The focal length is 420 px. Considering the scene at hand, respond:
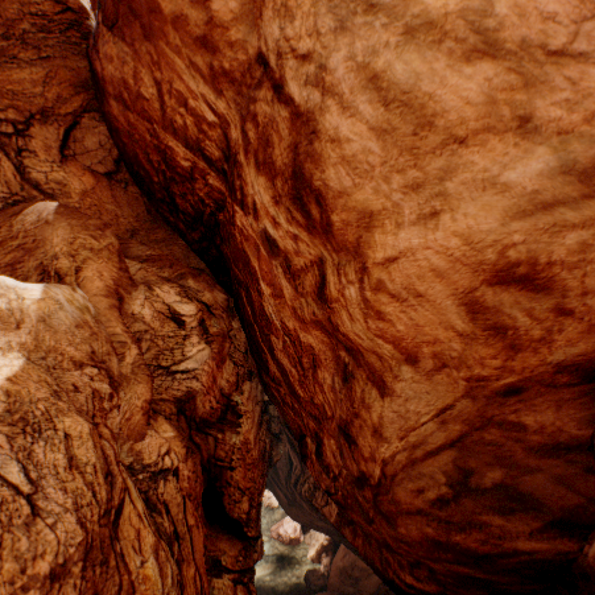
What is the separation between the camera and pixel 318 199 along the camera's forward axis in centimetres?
914

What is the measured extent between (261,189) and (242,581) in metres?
12.7

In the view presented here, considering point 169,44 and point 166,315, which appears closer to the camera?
point 169,44

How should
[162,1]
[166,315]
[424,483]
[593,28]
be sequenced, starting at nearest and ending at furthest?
[593,28]
[424,483]
[162,1]
[166,315]

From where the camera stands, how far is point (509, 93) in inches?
293

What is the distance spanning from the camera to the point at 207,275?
16.6 metres

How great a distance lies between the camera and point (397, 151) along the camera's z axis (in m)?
8.05

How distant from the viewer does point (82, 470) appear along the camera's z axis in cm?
705

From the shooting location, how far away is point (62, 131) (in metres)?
16.2

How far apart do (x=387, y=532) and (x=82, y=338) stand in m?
9.44

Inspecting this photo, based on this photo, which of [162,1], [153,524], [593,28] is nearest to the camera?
[593,28]

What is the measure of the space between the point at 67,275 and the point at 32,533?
7.29 metres

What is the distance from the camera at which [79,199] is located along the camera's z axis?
50.6ft

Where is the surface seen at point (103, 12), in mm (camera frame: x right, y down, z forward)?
(-5990, -8713, 14255)

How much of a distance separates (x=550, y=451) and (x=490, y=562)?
3.41 m

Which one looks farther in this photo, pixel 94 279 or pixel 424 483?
pixel 94 279

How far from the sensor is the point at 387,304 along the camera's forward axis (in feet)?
29.0

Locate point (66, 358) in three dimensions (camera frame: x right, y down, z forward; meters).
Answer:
(-4.93, 1.35, 9.04)

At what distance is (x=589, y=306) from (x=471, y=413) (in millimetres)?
3162

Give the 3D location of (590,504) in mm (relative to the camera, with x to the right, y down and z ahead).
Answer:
(6387, 4528, 8635)

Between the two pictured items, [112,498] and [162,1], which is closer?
[112,498]

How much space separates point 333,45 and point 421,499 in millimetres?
9914

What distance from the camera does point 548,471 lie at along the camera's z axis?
349 inches
